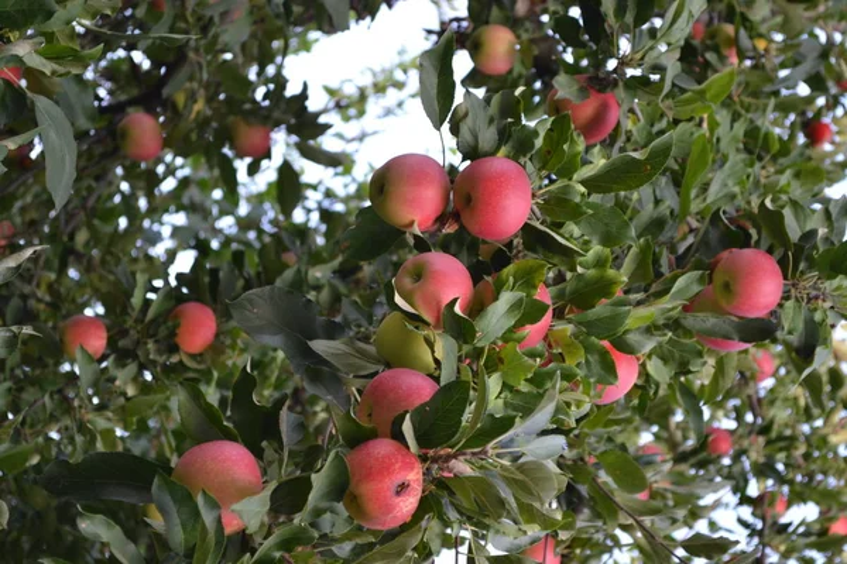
[INFO] the unripe apple at pixel (220, 477) width estimate: 2.8 in
[INFO] straight-line distance the unripe apple at pixel (220, 477) to the green leaf at pixel (102, 478): 3.9 in
[INFO] the green leaf at pixel (102, 478) real-world length: 3.9 in
